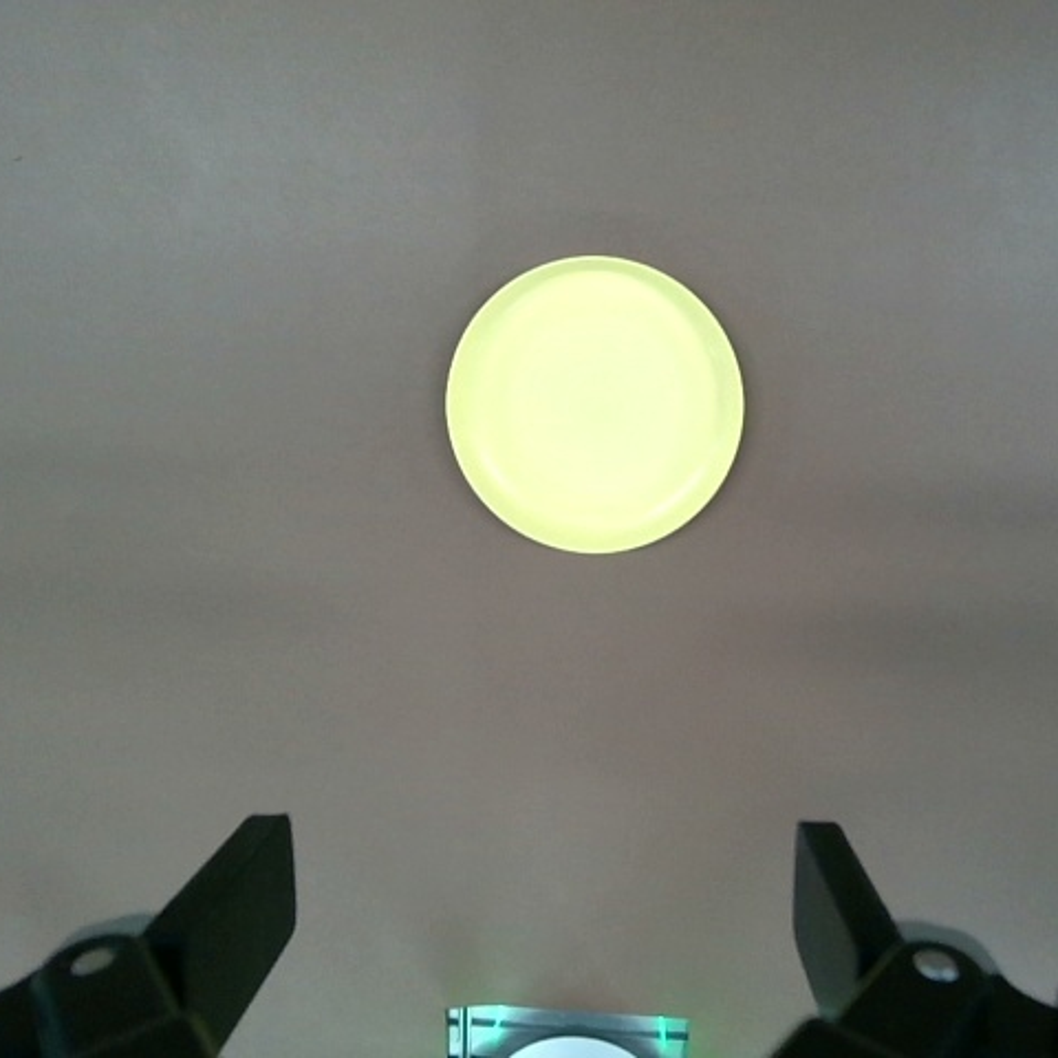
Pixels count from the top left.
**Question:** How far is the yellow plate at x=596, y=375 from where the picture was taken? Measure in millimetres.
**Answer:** 535

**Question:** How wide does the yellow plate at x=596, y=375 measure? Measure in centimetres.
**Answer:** 18.2

